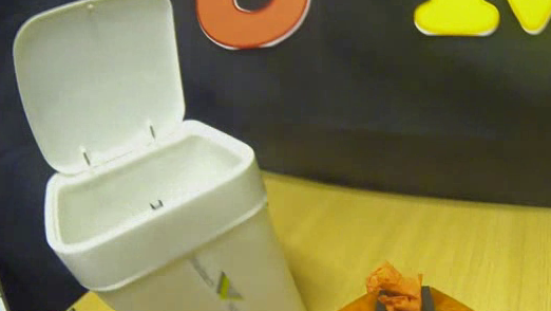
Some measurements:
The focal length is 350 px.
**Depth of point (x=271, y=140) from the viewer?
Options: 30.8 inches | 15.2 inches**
30.8 inches

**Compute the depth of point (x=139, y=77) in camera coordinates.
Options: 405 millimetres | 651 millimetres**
405 millimetres

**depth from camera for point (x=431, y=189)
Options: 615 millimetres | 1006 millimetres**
615 millimetres

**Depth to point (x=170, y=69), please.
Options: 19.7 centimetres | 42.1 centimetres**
42.1 centimetres

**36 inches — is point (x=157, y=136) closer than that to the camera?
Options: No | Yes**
Yes

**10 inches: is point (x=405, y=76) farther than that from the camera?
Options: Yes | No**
Yes

